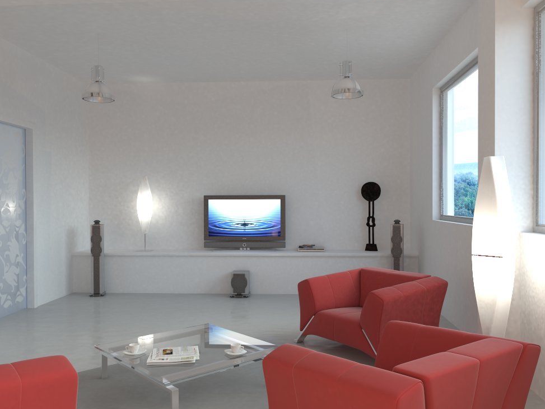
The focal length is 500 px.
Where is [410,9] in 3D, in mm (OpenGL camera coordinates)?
(1472, 2079, -5307)

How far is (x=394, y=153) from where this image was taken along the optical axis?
8.30 meters

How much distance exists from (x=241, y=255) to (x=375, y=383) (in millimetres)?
5866

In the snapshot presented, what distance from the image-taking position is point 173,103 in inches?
337

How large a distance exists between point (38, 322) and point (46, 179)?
222 centimetres

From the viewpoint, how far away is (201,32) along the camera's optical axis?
603 centimetres

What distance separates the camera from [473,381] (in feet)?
7.28

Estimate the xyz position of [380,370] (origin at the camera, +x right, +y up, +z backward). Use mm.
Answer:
(465, -716, -2137)

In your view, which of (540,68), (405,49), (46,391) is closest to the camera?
(46,391)

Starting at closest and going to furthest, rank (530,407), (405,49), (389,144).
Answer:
(530,407) < (405,49) < (389,144)

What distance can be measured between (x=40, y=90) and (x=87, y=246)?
277cm

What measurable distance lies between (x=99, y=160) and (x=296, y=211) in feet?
11.5

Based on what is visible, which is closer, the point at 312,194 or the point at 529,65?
the point at 529,65

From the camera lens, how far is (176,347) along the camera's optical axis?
386cm

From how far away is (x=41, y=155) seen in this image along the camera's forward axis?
712 centimetres

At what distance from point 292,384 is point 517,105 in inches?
117

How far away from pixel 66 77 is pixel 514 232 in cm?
694

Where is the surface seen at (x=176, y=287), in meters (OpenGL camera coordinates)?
(-1.53, -1.32, -7.95)

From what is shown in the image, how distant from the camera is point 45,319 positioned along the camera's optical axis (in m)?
6.23

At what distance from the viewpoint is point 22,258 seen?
6805 mm

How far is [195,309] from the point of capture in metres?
6.73

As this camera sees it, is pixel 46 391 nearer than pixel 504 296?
Yes

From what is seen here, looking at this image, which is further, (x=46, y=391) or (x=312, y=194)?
(x=312, y=194)
